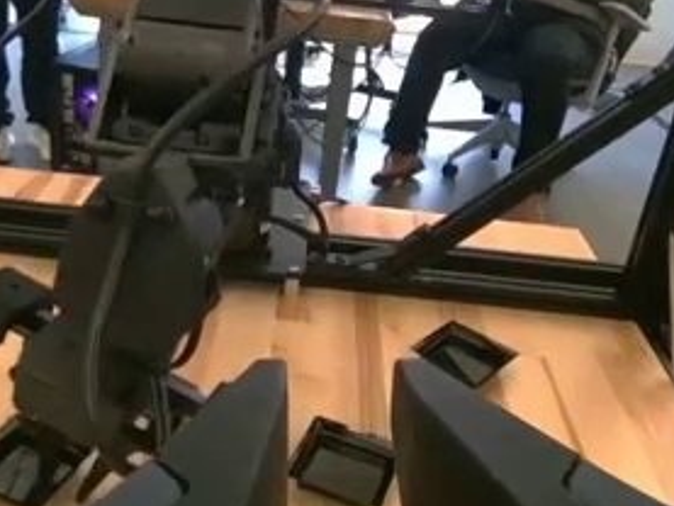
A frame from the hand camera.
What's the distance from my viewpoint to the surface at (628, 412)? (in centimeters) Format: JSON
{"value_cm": 60.5}
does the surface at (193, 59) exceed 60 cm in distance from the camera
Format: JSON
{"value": false}
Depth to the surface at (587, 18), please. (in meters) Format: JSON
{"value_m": 2.947}
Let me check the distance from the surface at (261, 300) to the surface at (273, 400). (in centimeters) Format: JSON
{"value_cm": 58.6}
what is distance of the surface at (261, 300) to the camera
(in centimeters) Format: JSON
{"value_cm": 67.3}
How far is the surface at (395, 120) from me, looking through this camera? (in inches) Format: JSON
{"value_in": 118.5}
